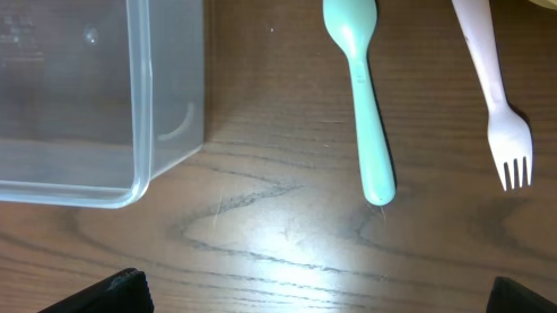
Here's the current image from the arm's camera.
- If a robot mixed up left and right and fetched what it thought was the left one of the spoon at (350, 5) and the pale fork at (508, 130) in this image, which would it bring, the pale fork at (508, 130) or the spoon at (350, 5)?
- the pale fork
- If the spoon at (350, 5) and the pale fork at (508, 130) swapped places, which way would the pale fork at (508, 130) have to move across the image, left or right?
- left
